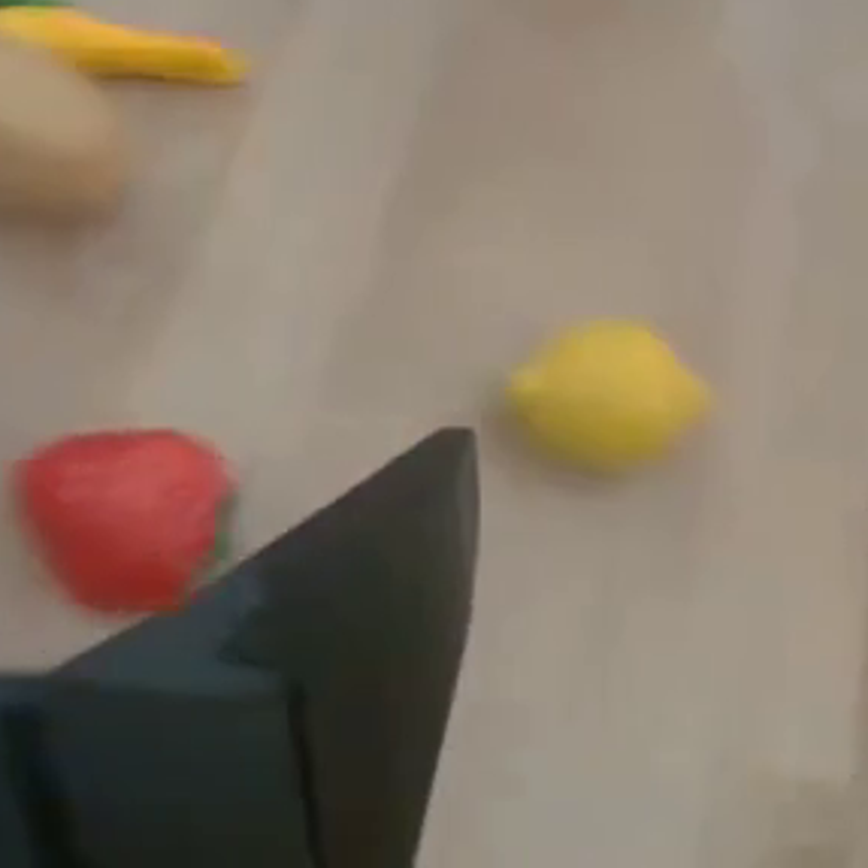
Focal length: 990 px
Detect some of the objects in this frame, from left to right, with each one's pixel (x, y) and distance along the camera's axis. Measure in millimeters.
1. red strawberry: [128, 521]; 211 mm
2. yellow lemon: [600, 394]; 272 mm

